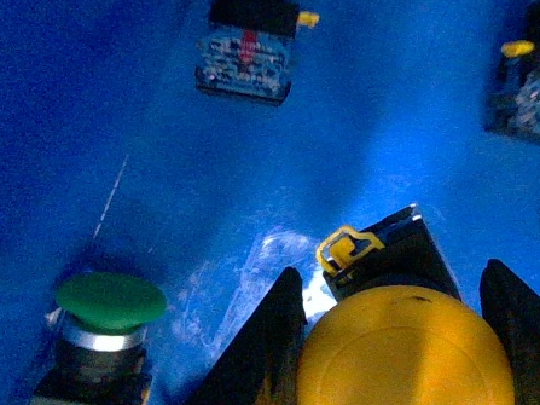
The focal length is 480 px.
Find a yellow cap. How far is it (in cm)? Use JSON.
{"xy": [404, 374], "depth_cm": 7.6}
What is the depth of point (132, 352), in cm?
17.0
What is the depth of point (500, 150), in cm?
22.2
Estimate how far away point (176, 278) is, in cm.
19.7
